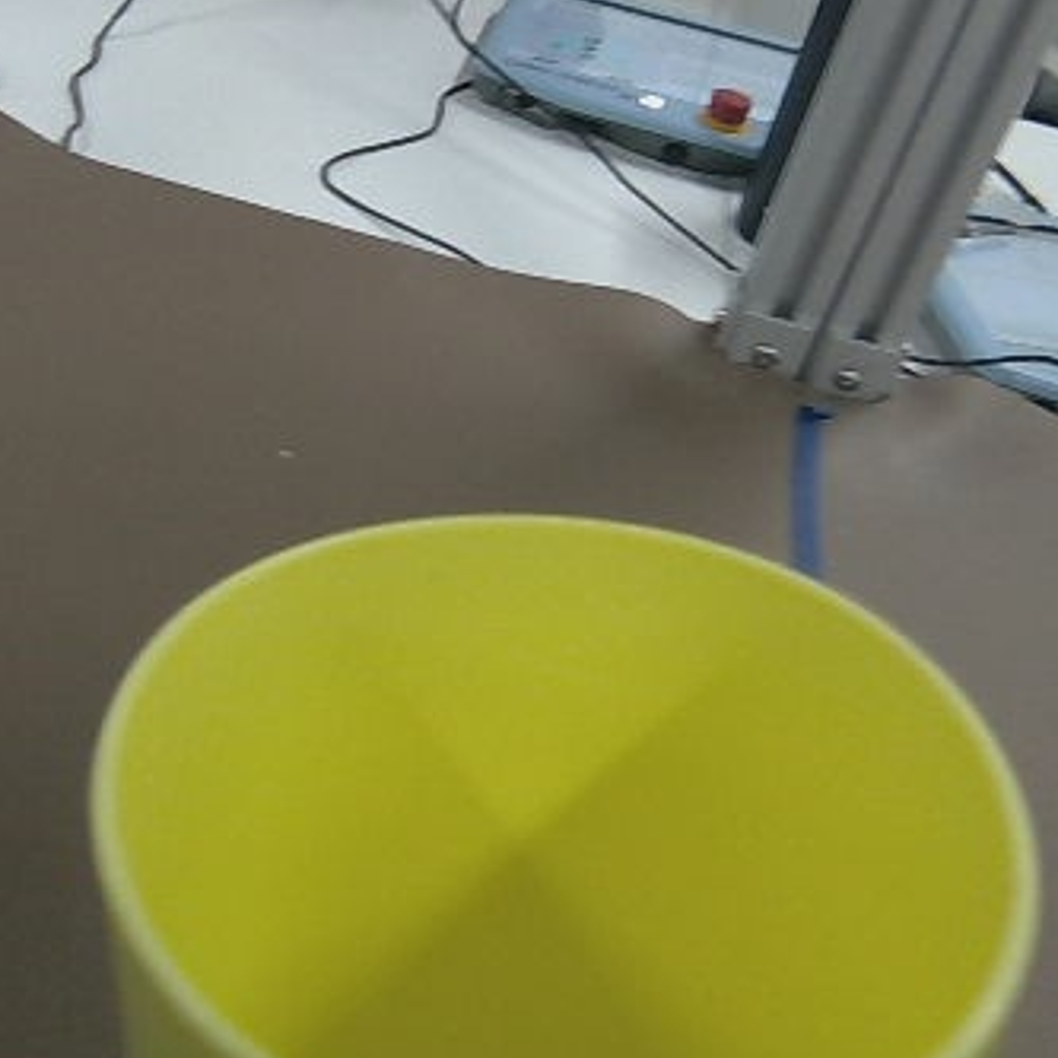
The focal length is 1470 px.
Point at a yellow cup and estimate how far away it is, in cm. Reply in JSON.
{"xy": [516, 805], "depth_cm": 15.3}
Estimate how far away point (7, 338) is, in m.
0.490
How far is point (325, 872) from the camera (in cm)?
14.7
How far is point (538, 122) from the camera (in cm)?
100.1
